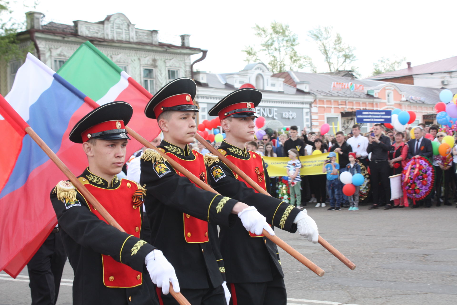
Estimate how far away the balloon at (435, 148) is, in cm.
1165.6
